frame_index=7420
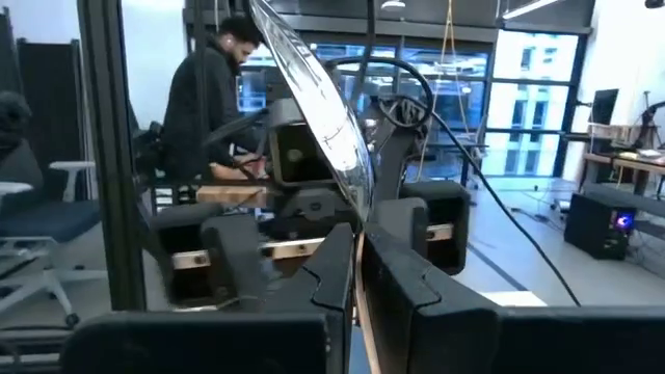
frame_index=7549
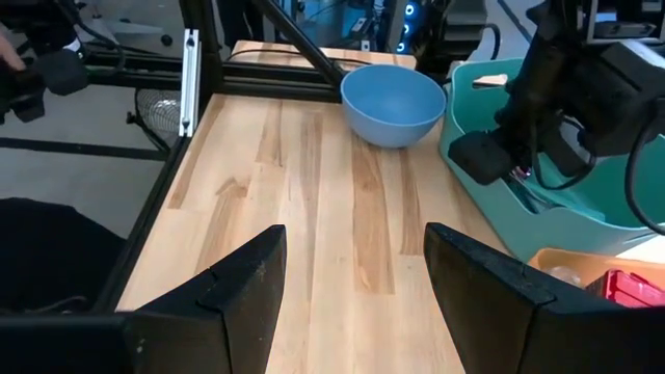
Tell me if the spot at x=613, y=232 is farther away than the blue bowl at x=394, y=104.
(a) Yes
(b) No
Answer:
b
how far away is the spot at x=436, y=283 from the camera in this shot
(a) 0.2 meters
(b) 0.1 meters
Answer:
b
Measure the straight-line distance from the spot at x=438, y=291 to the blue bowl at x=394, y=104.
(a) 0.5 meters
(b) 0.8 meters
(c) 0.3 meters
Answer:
a
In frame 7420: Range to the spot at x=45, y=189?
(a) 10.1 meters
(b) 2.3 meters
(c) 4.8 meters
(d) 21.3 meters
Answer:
b
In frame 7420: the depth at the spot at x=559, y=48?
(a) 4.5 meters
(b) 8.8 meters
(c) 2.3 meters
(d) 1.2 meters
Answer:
a
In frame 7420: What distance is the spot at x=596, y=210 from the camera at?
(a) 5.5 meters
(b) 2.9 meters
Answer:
b
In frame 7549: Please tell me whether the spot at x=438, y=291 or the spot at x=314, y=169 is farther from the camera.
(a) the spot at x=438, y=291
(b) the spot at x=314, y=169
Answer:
b
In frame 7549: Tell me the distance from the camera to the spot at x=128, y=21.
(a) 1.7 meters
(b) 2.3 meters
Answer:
b
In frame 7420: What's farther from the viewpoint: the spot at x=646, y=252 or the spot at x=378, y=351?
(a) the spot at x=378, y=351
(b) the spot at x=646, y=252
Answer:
b
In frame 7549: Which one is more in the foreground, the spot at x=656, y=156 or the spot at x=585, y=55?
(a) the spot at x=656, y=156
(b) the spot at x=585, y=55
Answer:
b
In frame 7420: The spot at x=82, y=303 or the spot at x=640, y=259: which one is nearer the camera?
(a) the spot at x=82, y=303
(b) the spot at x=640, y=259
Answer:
a
